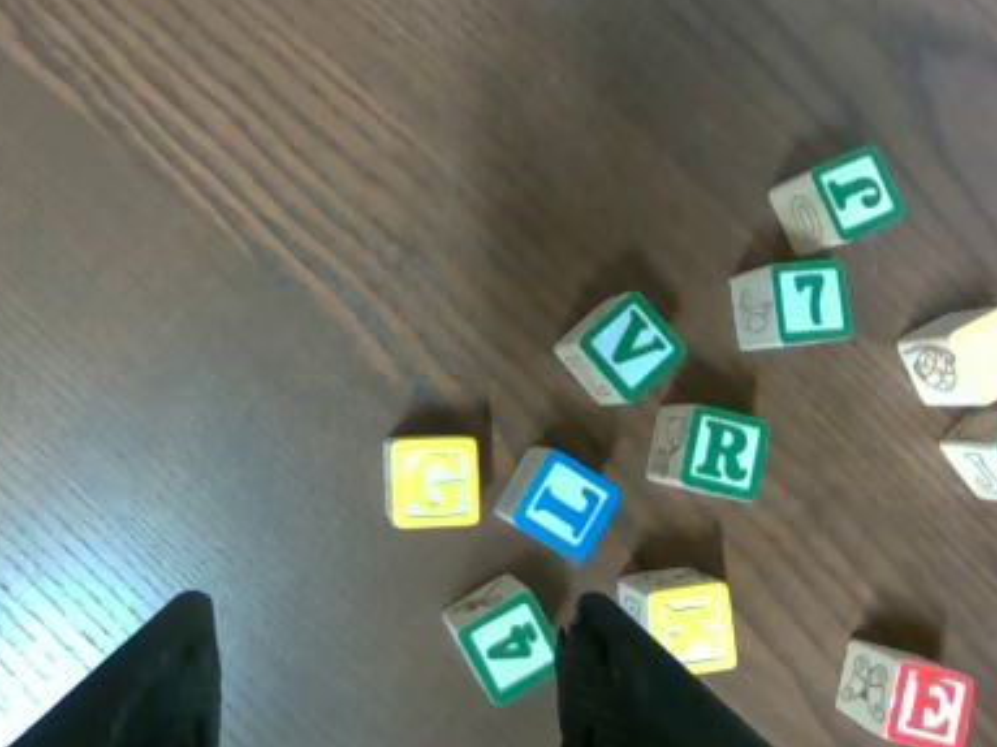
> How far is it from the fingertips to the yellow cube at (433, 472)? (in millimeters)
197 mm.
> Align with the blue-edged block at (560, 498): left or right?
Right.
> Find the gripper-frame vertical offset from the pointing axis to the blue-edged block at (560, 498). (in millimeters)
Down 106 mm.
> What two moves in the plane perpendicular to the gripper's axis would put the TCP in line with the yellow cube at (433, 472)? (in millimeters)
Right 17 mm and down 96 mm.
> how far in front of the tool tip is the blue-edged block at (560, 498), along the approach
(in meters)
0.170 m.
